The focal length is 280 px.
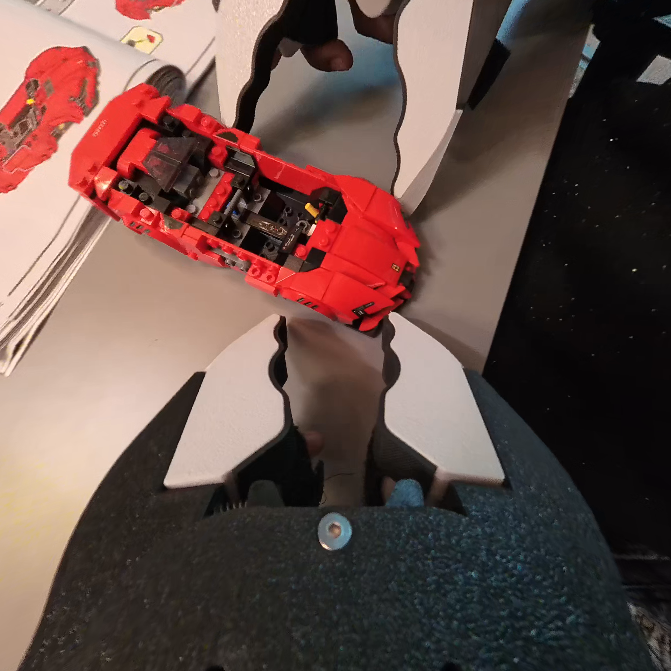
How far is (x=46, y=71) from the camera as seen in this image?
0.15 meters

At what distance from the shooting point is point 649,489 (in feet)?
0.46

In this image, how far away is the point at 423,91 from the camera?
11.7 centimetres

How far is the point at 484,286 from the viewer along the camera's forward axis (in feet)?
0.52

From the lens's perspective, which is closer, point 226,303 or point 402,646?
point 402,646

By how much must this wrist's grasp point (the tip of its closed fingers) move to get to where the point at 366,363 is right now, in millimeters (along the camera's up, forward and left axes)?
(-23, 4, -16)

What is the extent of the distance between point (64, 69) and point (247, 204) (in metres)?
0.13

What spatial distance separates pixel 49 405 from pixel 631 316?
0.31 meters

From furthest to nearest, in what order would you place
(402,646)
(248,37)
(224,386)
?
1. (248,37)
2. (224,386)
3. (402,646)

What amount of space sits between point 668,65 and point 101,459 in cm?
43.3

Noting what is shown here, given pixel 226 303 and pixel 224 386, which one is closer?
pixel 224 386

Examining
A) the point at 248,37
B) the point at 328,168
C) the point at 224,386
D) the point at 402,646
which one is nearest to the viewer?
the point at 402,646

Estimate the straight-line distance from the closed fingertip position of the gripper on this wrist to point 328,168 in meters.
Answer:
0.10

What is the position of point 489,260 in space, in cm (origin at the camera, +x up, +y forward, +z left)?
(4.2, 16.0, -8.7)

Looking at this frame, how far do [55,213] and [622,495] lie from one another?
1.084 feet

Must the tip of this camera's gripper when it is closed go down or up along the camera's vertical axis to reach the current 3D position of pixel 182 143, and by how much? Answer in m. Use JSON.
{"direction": "up", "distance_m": 0.084}

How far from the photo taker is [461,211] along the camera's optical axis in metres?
0.17

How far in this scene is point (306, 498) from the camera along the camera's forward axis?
0.435 ft

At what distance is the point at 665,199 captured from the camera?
0.16 metres

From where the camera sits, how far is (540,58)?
0.19 metres

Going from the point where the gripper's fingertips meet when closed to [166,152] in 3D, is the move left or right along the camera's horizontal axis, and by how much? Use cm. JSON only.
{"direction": "left", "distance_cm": 8.0}

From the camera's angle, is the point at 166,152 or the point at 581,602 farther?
the point at 166,152

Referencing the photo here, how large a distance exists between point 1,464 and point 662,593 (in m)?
0.34

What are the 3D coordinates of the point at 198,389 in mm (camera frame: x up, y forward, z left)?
(-16, 85, 41)

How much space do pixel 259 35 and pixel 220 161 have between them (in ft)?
0.18

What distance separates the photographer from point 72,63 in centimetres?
15.4

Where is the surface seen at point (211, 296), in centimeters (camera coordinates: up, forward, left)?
(2.1, 15.3, 6.7)
